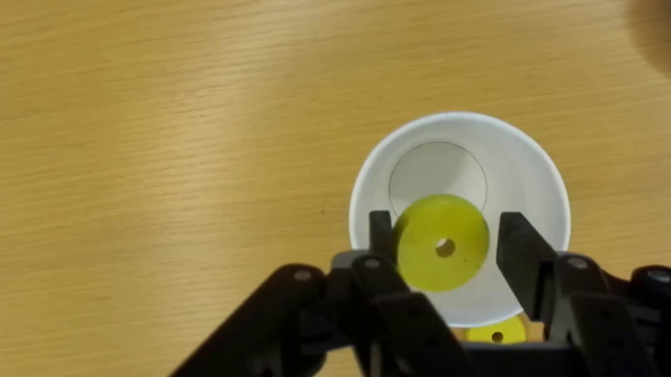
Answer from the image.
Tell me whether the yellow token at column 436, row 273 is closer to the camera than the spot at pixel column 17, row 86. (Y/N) Y
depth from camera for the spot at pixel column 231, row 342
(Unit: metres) 0.096 m.
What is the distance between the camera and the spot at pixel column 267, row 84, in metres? 0.301 m.
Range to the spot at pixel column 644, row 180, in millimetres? The depth is 272 mm.
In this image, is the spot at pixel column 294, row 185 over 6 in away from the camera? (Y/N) Y
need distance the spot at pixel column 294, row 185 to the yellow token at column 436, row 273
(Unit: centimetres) 15.0 cm
